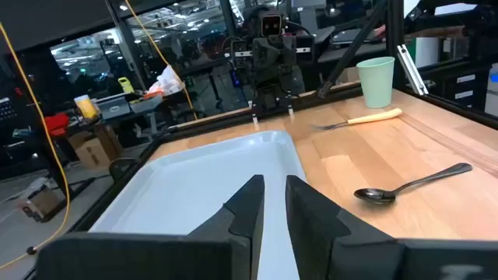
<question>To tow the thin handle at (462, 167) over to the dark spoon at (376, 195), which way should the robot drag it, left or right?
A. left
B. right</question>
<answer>A</answer>
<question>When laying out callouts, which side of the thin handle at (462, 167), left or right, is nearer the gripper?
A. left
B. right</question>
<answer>A</answer>
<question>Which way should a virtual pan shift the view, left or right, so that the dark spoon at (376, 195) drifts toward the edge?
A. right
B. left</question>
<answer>B</answer>
